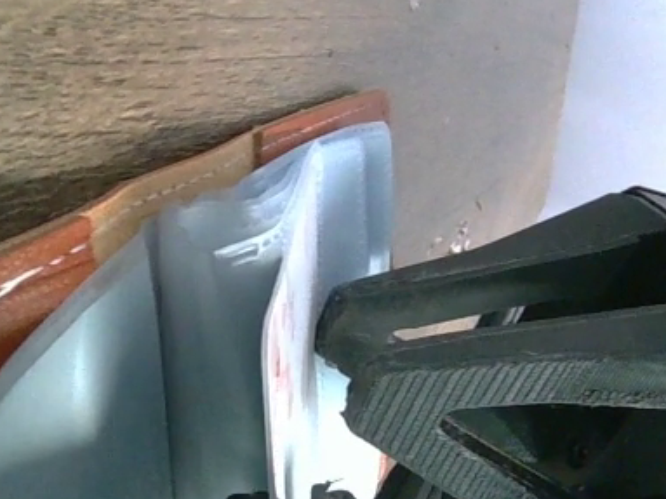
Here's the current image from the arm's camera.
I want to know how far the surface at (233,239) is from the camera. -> roughly 8.5cm
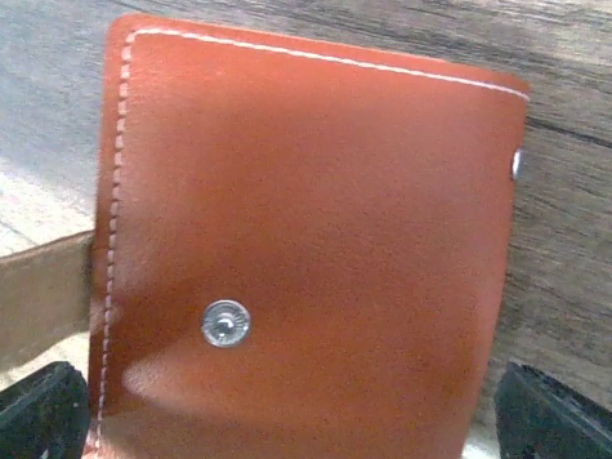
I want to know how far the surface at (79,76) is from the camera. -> roughly 15.8cm
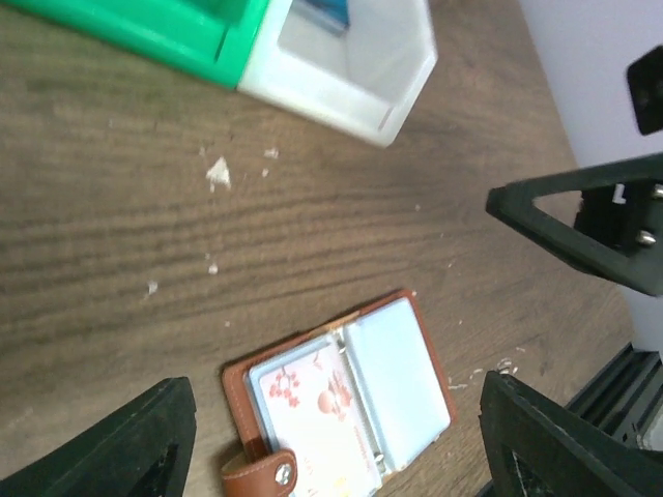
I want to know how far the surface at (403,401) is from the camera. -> roughly 26.4cm
